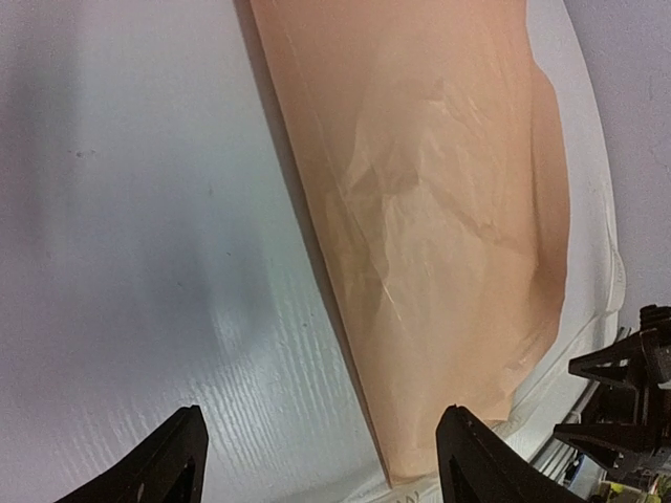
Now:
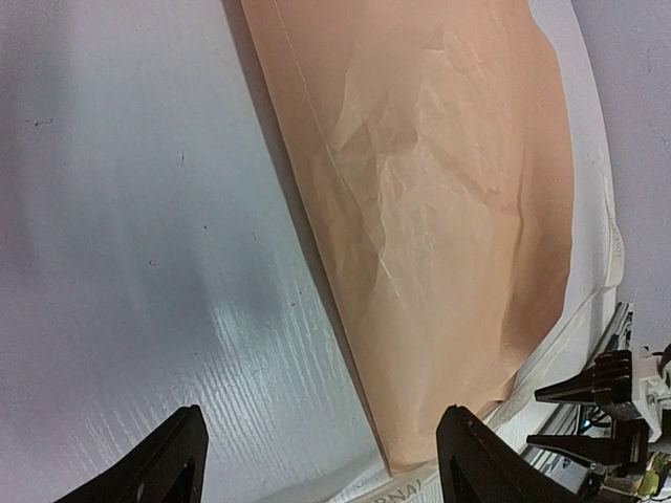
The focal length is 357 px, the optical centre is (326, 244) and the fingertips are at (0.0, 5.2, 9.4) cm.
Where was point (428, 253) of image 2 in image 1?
[427, 281]
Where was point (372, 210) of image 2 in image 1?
[378, 243]
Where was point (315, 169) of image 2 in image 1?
[328, 205]
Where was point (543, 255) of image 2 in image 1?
[537, 283]
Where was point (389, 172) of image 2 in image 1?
[393, 210]
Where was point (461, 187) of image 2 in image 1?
[458, 222]
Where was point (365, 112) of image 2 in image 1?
[373, 157]
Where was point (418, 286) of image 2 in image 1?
[418, 311]
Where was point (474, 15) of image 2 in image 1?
[471, 66]
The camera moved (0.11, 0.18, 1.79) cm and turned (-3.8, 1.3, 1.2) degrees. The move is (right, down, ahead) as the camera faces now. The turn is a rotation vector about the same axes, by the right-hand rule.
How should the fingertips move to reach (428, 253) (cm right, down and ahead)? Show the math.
Match in image 1: (427, 281)
Lens distortion: too large to triangulate
Estimated depth: about 13.8 cm
Right of the camera = (x - centre x) * depth / focal length = (428 - 326) * 13.8 / 357 = 3.9 cm
Down from the camera = (y - centre y) * depth / focal length = (253 - 244) * 13.8 / 357 = 0.3 cm
From the fingertips = (right, down, depth) - fingertips = (3.9, 0.3, 13.8) - (0.0, 5.2, 9.4) = (3.9, -4.9, 4.4) cm
Between the fingers? no
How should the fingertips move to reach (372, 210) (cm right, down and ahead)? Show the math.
Match in image 1: (378, 243)
Lens distortion: small
Without the rotation = (378, 243) rotated by (3.8, -1.3, -1.2) degrees = (370, 218)
Shift in y = 218 - 210 = 8 px, too small to triangulate
Estimated depth: about 12.7 cm
Right of the camera = (x - centre x) * depth / focal length = (372 - 326) * 12.7 / 357 = 1.6 cm
Down from the camera = (y - centre y) * depth / focal length = (210 - 244) * 12.7 / 357 = -1.2 cm
From the fingertips = (right, down, depth) - fingertips = (1.6, -1.2, 12.7) - (0.0, 5.2, 9.4) = (1.6, -6.4, 3.3) cm
Between the fingers? no
